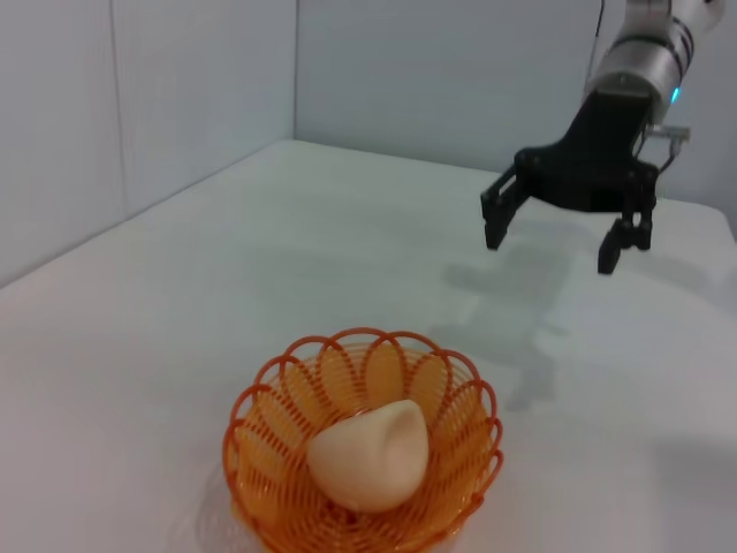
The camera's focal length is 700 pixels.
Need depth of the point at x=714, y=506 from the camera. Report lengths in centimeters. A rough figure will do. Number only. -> 40
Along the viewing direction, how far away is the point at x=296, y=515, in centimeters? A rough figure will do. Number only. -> 37
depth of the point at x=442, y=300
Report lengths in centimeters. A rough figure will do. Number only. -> 59
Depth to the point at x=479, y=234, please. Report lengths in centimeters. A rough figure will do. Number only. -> 72
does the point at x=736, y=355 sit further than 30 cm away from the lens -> yes
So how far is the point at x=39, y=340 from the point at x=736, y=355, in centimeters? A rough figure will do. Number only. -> 52
